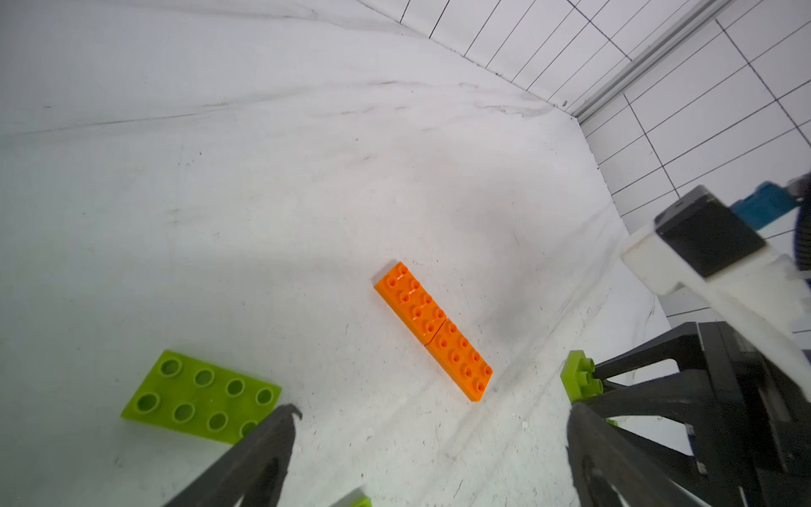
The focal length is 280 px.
Query: how far ahead of the gripper tips is the lime-green lego brick @ 181,381 along its axis
Result: about 0.041 m
Query: How much left-right adjustment before the fingers are lined up with the lime-green lego brick @ 181,381?
Result: left: 0.121 m
